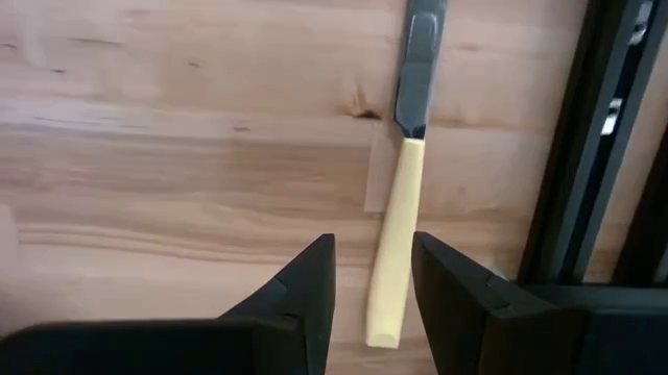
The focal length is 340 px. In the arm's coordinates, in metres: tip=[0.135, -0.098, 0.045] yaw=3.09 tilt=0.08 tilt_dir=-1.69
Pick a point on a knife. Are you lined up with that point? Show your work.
Knife: pixel (398, 198)
Going straight down, the gripper lands at: (363, 194)
Offset right in the image: about 0.016 m
Offset up in the image: about -0.001 m
Image right, in the arm's axes = (cos(yaw), sin(yaw)) = (cos(3.09), sin(3.09)) = (-0.999, 0.052)
Image up, in the arm's axes = (-sin(yaw), cos(yaw)) = (-0.052, -0.999)
Move = offset right * image right + offset up * image up = 0.016 * (-0.999, 0.052) + (-0.001) * (-0.052, -0.999) = (-0.016, 0.002) m
Target = tip + move = (0.135, -0.098) + (-0.016, 0.002) = (0.119, -0.096) m
Length of the move = sqrt((-0.016)^2 + 0.002^2) = 0.016 m
Lined up (within 0.02 m)? 0.016 < 0.02, so yes
